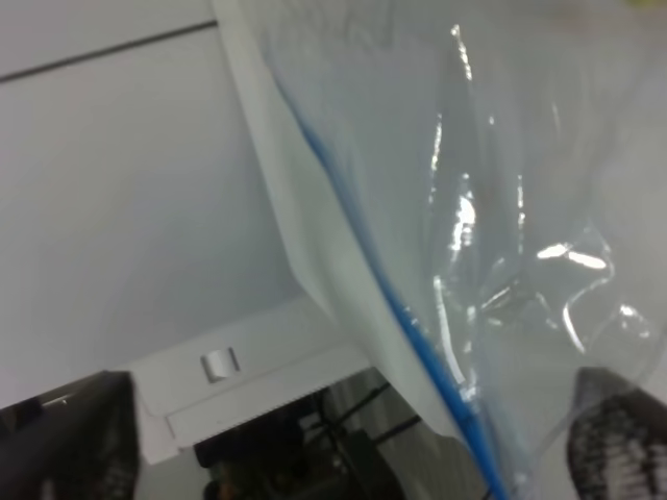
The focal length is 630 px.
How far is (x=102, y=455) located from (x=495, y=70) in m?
0.249

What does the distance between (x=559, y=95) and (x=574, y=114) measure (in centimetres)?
1.1

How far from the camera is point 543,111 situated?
27.7cm

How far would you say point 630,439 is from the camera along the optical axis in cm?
10.3

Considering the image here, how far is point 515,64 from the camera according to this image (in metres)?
0.280

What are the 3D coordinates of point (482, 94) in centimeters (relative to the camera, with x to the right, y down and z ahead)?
(7.4, -7.8, 30.8)

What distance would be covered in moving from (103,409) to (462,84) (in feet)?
0.858

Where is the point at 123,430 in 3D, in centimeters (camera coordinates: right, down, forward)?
(-3.9, 3.3, 11.9)

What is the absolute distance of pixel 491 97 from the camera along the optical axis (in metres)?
0.303

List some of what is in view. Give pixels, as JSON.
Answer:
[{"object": "strip", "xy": [406, 314]}]

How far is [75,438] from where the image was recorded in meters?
0.099

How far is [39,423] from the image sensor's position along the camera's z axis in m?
0.096

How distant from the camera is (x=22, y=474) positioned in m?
0.085

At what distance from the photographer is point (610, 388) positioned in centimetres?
11.0
